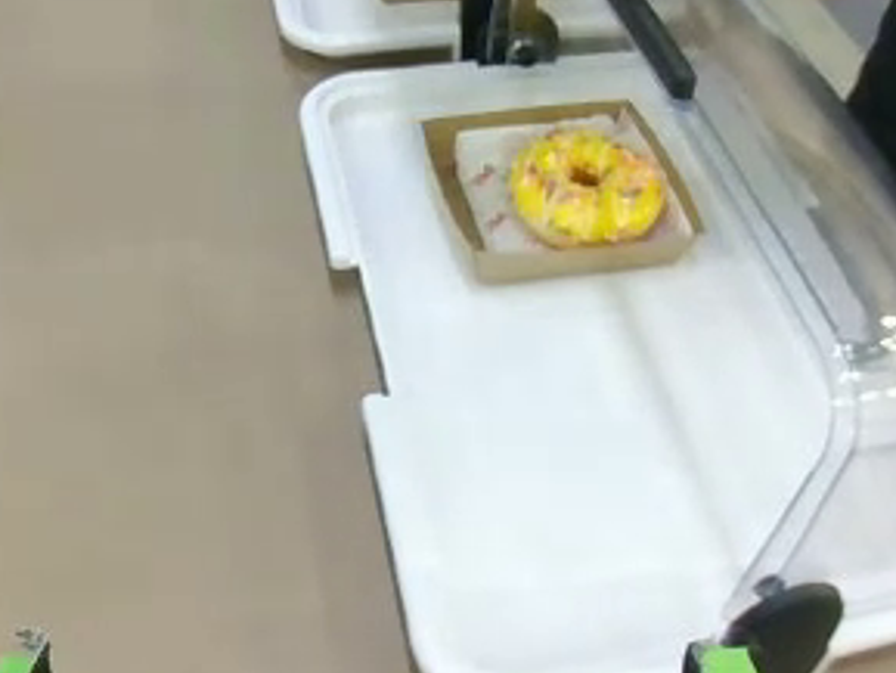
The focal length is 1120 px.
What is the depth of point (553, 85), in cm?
73.9
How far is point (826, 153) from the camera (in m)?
0.426
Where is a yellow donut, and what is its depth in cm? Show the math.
Position in the image: (587, 190)
Opposite edges: (513, 192), (661, 179)
Apparent size = √((661 - 513)² + (192 - 179)²) = 149 px
Actual size ≈ 9.2 cm
Distance from the camera = focal length · actual size / apparent size = 1120 · 9.2 / 149 = 69.2 cm
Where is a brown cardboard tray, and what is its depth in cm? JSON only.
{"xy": [668, 243], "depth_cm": 62.9}
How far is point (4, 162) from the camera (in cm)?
74.2
